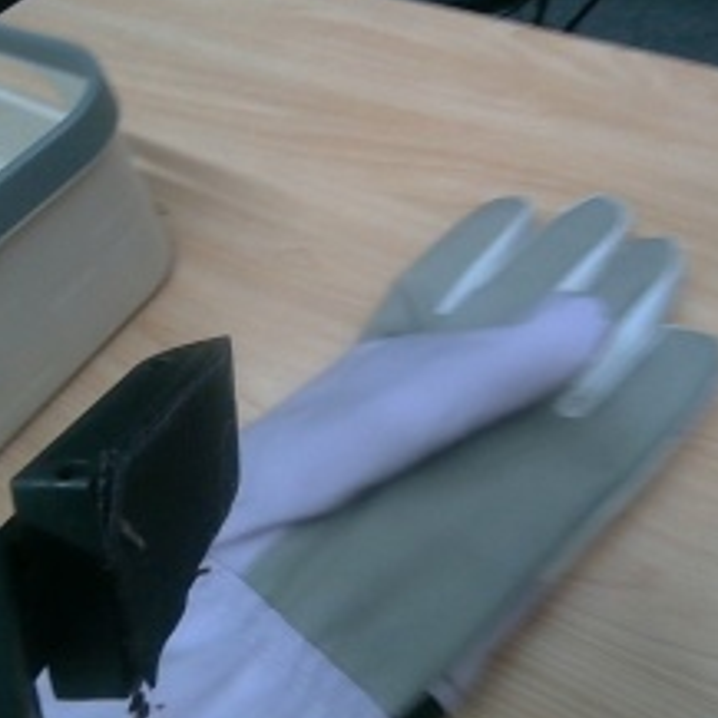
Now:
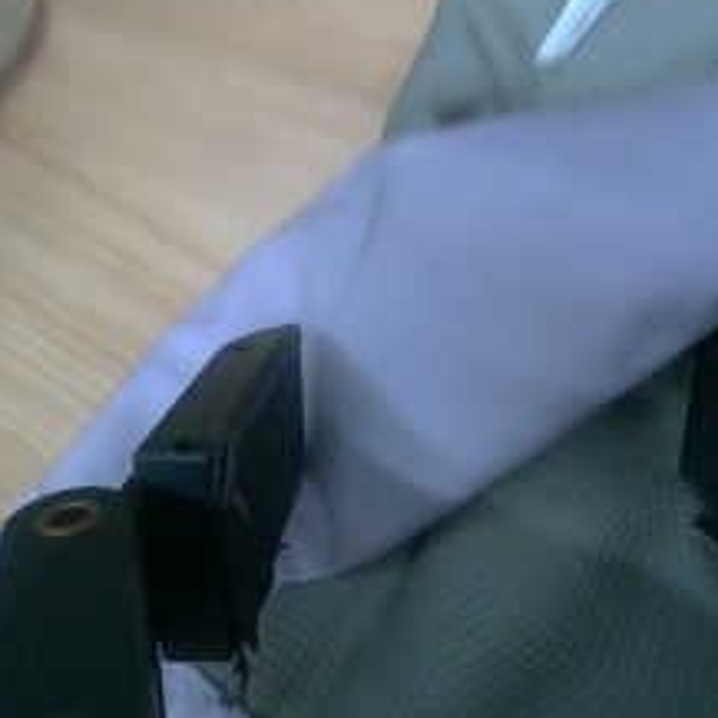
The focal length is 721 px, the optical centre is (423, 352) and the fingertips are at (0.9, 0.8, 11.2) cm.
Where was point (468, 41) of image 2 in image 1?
[404, 302]
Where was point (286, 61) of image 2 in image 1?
[308, 300]
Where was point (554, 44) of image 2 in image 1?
[448, 307]
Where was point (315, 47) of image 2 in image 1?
[326, 294]
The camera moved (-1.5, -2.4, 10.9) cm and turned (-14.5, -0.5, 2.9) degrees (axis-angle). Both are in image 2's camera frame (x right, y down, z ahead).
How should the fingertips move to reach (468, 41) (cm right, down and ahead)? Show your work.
Match in image 1: (404, 302)
Lens distortion: small
Corrected for the turn = (404, 302) rotated by (14.5, 0.5, -2.9) degrees = (402, 112)
Shift in y = 112 - 41 = 71 px
Pixels from centre = 112 - 352 = -240 px
Depth = (focal length × move down - pixels from centre × move ahead) / shift = (721 × (-2.4) - (-240) × 10.9) / 71 = (-1730.4 - (-2616)) / 71 = 885.6 / 71 = 12.5 cm
Right of the camera = (x - centre x) × depth / focal length = (468 - 423) × 12.5 / 721 = 0.8 cm
Down from the camera = (y - centre y) × depth / focal length = (41 - 352) × 12.5 / 721 = -5.4 cm
From the fingertips = (right, down, depth) - fingertips = (0.8, -5.4, 12.5) - (0.9, 0.8, 11.2) = (-0.1, -6.2, 1.3) cm
If I closed now, would that point be between the fingertips? no
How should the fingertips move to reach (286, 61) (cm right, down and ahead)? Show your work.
Match in image 1: (308, 300)
Lens distortion: small
Corrected for the turn = (308, 300) rotated by (14.5, 0.5, -2.9) degrees = (301, 116)
Shift in y = 116 - 61 = 55 px
Pixels from centre = 116 - 352 = -236 px
Depth = (focal length × move down - pixels from centre × move ahead) / shift = (721 × (-2.4) - (-236) × 10.9) / 55 = (-1730.4 - (-2572.4)) / 55 = 842 / 55 = 15.3 cm
Right of the camera = (x - centre x) × depth / focal length = (286 - 423) × 15.3 / 721 = -2.9 cm
Down from the camera = (y - centre y) × depth / focal length = (61 - 352) × 15.3 / 721 = -6.2 cm
From the fingertips = (right, down, depth) - fingertips = (-2.9, -6.2, 15.3) - (0.9, 0.8, 11.2) = (-3.8, -7.0, 4.1) cm
If I closed now, would that point be between the fingertips? no
